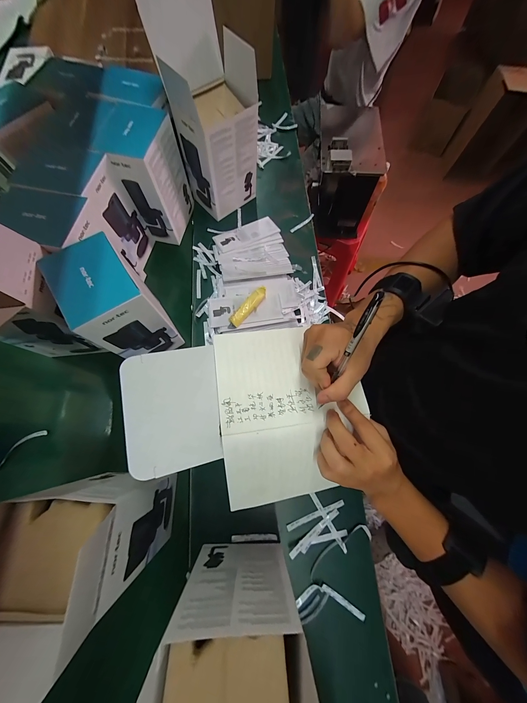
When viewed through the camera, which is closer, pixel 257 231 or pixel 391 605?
pixel 257 231

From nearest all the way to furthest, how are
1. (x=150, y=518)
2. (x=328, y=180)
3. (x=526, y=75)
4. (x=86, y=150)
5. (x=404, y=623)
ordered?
(x=150, y=518) → (x=86, y=150) → (x=328, y=180) → (x=404, y=623) → (x=526, y=75)

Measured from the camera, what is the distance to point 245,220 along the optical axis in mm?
707

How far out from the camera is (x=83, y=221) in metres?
0.432

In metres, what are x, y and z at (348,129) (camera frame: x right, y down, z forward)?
(0.340, -0.891, 0.967)

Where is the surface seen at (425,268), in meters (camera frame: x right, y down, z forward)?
(0.211, -0.108, 0.315)

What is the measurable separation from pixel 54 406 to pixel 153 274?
41.77 inches

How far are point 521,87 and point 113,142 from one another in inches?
88.69

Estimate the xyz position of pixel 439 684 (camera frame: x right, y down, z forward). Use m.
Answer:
(0.702, 1.328, 0.961)

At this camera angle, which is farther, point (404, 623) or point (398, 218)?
point (398, 218)

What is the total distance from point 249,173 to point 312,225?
0.223 m

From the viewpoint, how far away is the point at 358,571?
455mm

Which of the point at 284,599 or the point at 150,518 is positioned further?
the point at 150,518

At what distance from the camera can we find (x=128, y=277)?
0.389 m

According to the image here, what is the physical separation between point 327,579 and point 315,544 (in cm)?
5.9

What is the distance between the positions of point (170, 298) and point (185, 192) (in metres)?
0.329

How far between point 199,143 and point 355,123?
782 millimetres

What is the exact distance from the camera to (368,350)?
280mm

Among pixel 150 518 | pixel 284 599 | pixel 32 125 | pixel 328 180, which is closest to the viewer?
pixel 284 599

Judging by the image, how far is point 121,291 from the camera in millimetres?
383

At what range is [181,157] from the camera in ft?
1.981

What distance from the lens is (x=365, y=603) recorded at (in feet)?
1.448

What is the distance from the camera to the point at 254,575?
1.168ft
